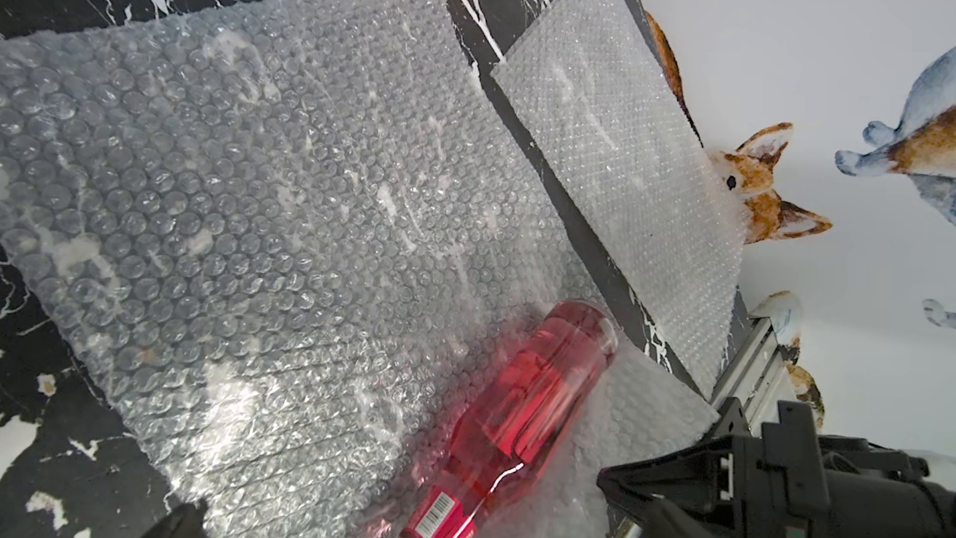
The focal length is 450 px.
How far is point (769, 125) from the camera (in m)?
0.605
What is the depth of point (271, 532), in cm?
20.8
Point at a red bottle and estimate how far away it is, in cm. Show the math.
Pixel: (510, 428)
Endpoints: (455, 428), (534, 480)
Span in pixels = √((534 − 455)² + (480 − 428)²) = 95 px
True span ≈ 5.1 cm
Depth = focal length × true span ÷ span in pixels = 450 × 5.1 ÷ 95 = 24.2 cm
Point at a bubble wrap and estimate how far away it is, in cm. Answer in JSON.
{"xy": [581, 79], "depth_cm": 45.9}
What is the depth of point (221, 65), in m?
0.237
